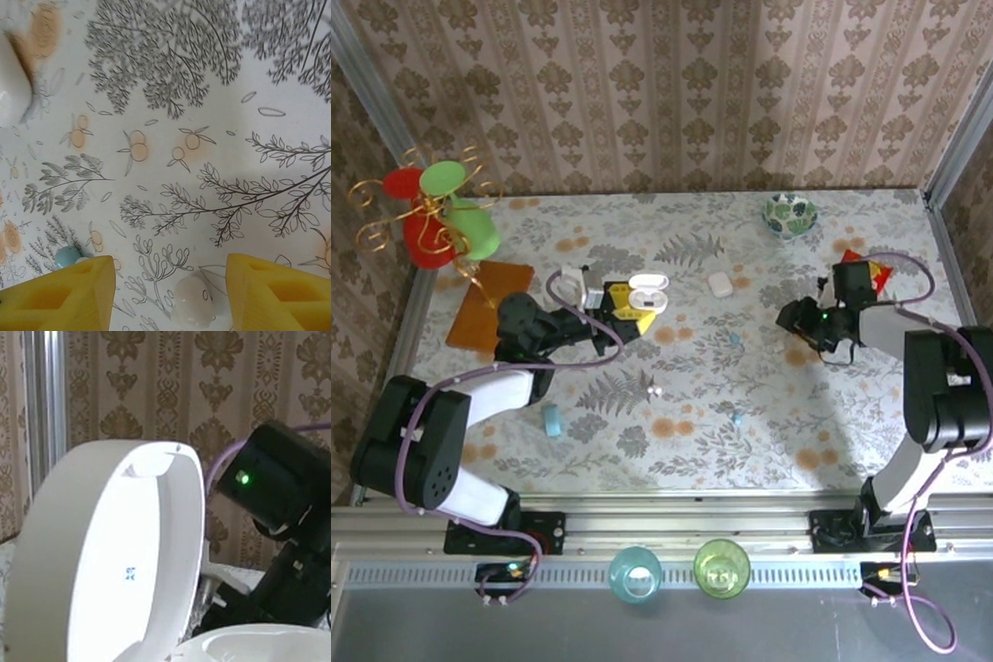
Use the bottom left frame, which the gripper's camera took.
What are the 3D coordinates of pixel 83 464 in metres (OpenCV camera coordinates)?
(-0.010, -0.004, 0.070)

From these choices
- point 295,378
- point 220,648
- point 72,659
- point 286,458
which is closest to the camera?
point 72,659

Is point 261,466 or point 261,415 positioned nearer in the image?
point 261,466

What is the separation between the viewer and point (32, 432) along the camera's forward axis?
0.86m

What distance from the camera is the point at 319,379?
70.8 cm

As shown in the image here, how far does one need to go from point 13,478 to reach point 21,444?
0.174 feet

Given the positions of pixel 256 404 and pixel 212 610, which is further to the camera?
pixel 256 404

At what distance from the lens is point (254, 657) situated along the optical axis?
88 millimetres

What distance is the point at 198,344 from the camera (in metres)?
0.76

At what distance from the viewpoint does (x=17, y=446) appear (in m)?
0.85

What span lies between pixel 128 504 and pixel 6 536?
2.607ft

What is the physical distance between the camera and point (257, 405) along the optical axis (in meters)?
0.75

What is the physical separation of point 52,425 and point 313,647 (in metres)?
0.80

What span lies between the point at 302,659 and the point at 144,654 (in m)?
0.03

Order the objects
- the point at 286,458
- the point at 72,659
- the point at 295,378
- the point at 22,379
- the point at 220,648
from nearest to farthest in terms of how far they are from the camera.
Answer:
the point at 72,659, the point at 220,648, the point at 286,458, the point at 295,378, the point at 22,379

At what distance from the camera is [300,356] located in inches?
27.96

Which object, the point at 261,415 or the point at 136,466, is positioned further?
the point at 261,415

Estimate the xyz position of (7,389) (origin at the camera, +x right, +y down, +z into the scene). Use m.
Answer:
(-0.212, -0.146, 0.810)

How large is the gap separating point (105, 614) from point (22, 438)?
0.80 metres

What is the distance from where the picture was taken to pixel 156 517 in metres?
0.10

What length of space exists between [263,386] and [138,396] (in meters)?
0.18

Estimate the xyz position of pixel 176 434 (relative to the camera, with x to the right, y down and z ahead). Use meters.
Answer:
(0.017, -0.089, 0.805)

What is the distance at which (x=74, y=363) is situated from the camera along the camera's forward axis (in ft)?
2.75
